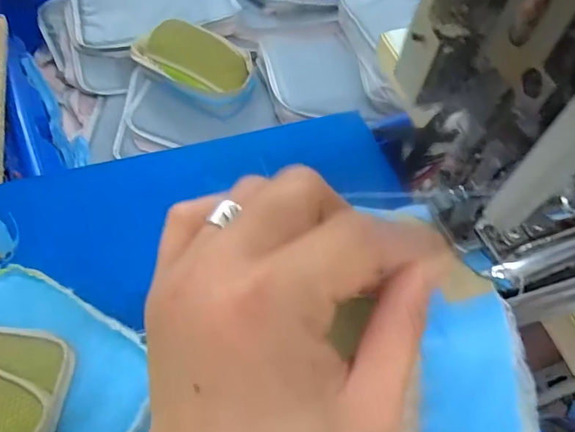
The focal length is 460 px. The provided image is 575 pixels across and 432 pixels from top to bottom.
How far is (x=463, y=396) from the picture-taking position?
17.8 centimetres

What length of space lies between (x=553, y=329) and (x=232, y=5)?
2.744ft

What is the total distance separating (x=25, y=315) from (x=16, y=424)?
0.11m

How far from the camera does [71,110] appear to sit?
83.1 cm

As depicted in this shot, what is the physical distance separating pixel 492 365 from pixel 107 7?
995mm

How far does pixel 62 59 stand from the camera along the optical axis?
87.9 cm

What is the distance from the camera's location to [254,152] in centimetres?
85.2

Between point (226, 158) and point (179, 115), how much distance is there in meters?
0.12

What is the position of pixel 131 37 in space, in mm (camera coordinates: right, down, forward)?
(-296, -337, 874)

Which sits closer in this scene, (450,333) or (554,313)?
(450,333)

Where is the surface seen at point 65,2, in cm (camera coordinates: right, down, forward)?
(-44.8, -43.1, 93.2)

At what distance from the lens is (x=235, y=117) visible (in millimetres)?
794

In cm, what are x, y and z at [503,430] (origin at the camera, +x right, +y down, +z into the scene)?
(8.6, 8.5, 18.3)

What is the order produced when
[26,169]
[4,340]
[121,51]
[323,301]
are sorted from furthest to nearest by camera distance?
1. [121,51]
2. [26,169]
3. [4,340]
4. [323,301]

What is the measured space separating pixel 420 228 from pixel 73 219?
1.996 ft

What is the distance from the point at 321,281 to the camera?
0.418ft

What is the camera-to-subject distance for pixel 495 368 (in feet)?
0.60

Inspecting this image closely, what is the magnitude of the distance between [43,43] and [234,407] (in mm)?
1031

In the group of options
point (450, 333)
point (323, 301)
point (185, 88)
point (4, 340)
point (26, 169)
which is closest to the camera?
point (323, 301)

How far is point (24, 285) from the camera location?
16.23 inches

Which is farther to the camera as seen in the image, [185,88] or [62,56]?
[62,56]

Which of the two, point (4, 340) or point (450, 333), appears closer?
point (450, 333)

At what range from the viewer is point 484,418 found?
7.12 inches
